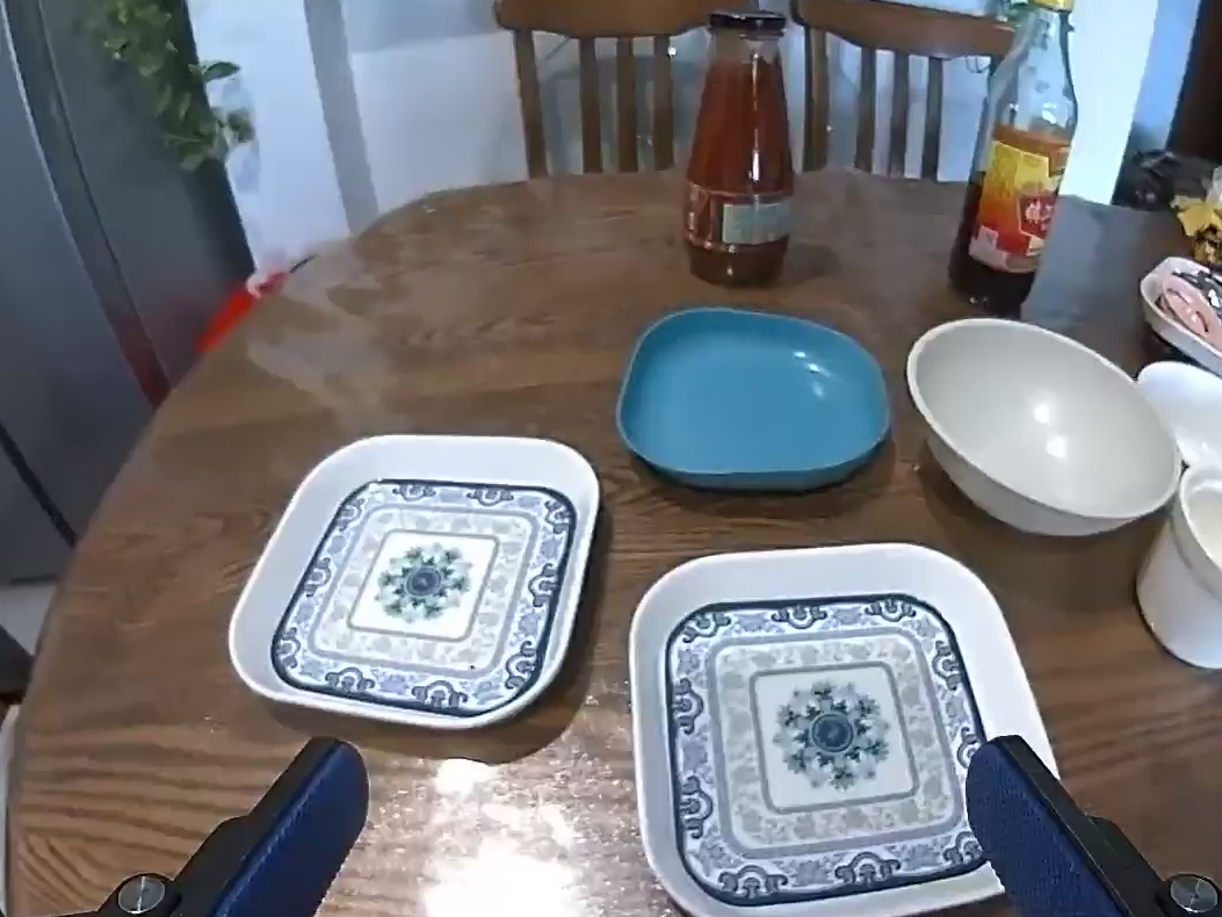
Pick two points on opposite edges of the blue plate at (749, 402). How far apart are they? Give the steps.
True size ≈ 13.4 cm
Edge pixels: (621, 391), (888, 410)
Size in pixels = √((888 − 621)² + (410 − 391)²) = 268 px
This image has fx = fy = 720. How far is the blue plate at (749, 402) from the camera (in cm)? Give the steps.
Distance from the camera = focal length × true size / size in pixels = 720 × 13.4 / 268 = 36.0 cm
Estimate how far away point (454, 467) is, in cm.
33.4
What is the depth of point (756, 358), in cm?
38.7
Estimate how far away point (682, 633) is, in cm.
27.9
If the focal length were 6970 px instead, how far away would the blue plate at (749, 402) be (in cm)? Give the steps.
Distance from the camera = focal length × true size / size in pixels = 6970 × 13.4 / 268 = 348.5 cm
